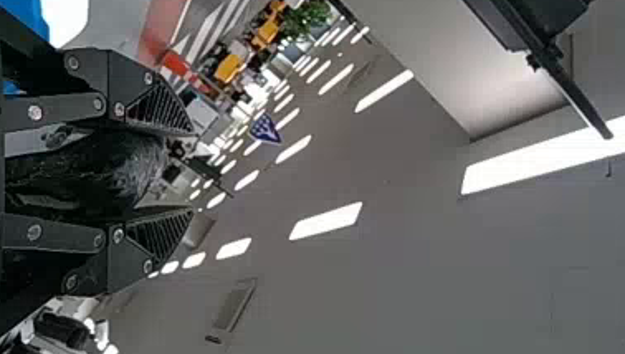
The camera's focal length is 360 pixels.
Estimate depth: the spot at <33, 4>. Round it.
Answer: about 0.47 metres
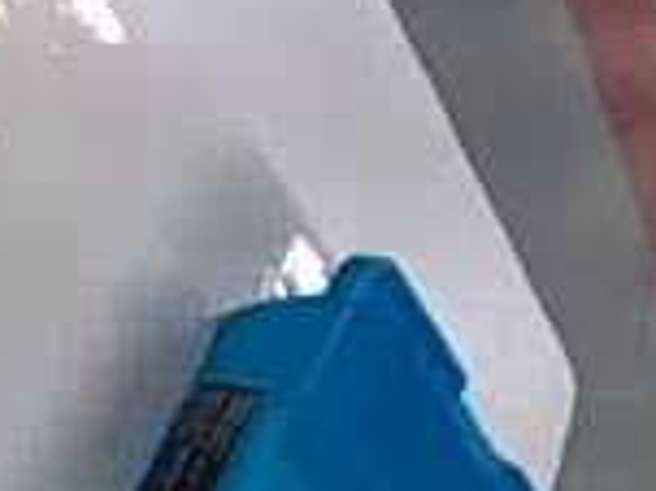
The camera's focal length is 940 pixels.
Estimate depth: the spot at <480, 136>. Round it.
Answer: about 2.45 metres
